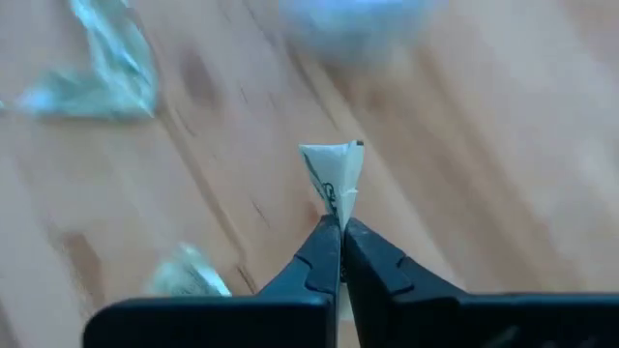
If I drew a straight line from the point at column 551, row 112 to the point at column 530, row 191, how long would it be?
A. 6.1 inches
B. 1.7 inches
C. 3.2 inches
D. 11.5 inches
B

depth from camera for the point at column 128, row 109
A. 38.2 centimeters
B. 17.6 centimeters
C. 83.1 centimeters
B

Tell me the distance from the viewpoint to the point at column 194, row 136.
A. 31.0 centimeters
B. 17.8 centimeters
B

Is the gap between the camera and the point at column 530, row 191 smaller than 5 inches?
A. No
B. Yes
A

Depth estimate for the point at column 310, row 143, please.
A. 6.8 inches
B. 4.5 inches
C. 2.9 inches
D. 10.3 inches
A

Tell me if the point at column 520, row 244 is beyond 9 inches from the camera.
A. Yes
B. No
B

